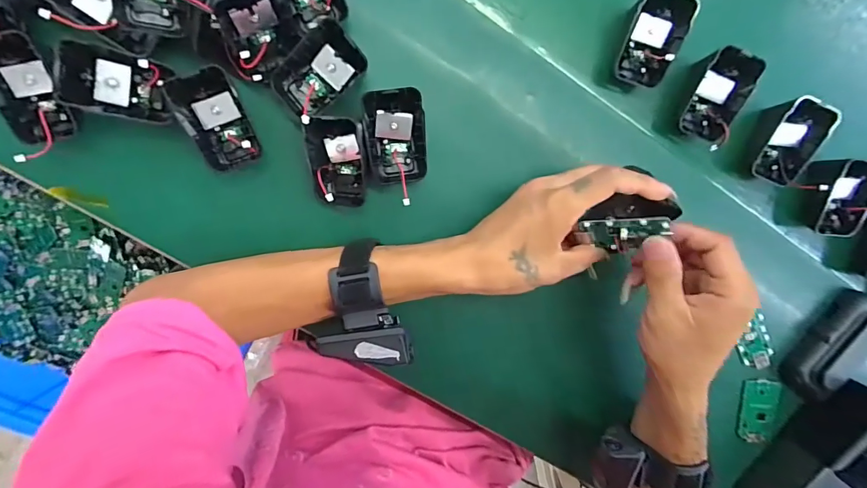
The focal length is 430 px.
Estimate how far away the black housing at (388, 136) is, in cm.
32.5
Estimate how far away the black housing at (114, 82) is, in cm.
29.8
